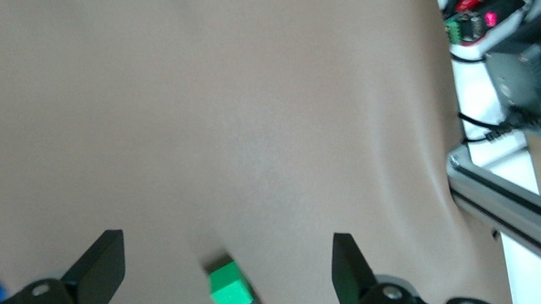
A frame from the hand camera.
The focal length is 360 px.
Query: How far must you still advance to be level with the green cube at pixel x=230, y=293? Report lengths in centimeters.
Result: 22.1
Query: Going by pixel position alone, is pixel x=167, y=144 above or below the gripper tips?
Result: above
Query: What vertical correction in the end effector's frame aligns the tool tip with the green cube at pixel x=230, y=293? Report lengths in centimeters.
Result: down: 15.3
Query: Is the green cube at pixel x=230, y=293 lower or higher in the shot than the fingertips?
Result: lower
